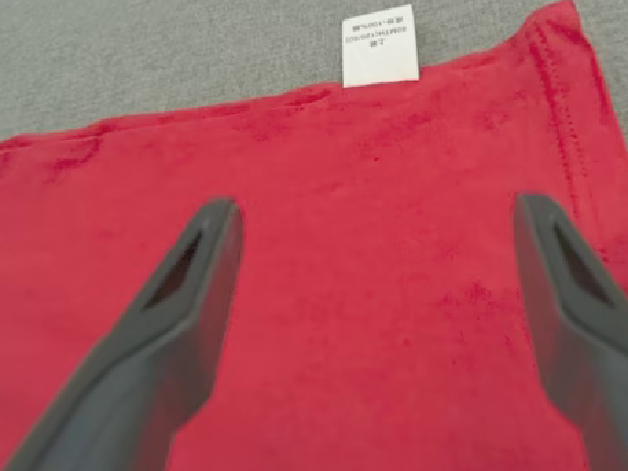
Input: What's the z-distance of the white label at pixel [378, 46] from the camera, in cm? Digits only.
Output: 23.1
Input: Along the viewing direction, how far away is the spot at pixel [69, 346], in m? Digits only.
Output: 0.215
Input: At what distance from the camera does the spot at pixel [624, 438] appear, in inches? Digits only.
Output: 2.8
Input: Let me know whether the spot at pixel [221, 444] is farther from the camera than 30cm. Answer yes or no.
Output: no
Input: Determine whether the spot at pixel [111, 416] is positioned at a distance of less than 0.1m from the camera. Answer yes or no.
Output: yes
